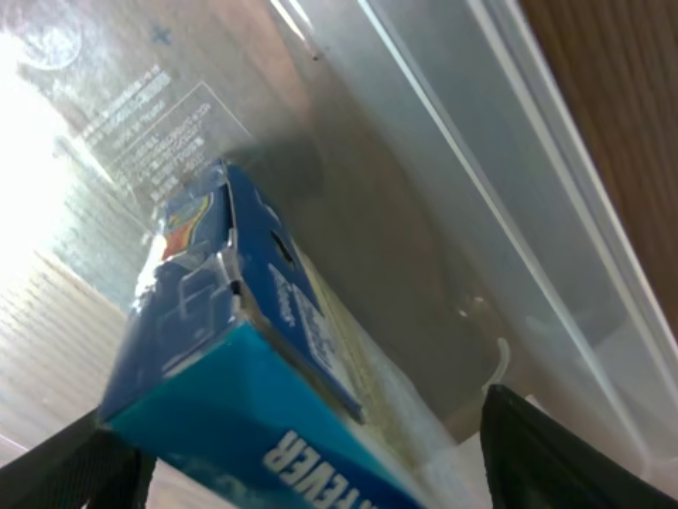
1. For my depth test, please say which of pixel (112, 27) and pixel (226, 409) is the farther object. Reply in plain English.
Pixel (112, 27) is more distant.
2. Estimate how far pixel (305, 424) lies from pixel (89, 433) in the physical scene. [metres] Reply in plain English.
approx 0.035 m
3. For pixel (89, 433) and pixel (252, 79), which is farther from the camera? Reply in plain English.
pixel (252, 79)
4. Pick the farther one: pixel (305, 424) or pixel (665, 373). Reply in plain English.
Pixel (665, 373) sits farther back.
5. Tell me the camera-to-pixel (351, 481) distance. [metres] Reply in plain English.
It's 0.076 m away.
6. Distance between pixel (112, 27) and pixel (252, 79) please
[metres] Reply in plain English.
0.042 m
